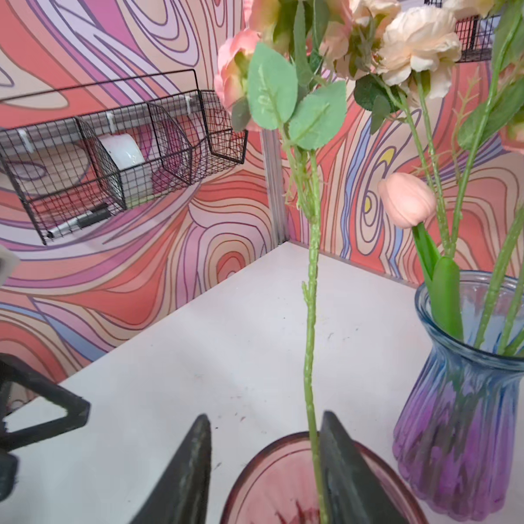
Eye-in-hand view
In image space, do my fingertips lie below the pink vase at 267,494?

no

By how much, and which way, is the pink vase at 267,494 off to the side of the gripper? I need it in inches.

0.2 inches to the right

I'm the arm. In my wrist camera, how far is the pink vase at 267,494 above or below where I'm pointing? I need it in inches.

3.7 inches down

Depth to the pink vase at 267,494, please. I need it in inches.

6.4 inches

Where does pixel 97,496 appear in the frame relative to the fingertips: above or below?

below

